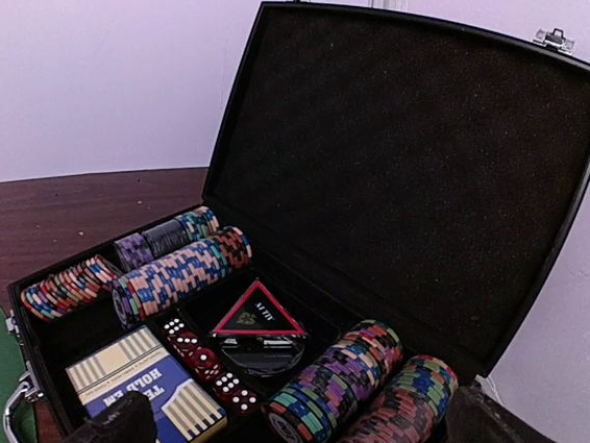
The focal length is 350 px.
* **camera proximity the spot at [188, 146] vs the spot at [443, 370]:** spot at [443, 370]
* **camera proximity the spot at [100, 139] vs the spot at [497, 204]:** spot at [497, 204]
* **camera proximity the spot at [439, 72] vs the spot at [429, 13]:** spot at [439, 72]
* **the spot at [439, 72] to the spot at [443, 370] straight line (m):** 0.19
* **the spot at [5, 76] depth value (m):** 0.37
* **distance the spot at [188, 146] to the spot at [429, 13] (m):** 0.37
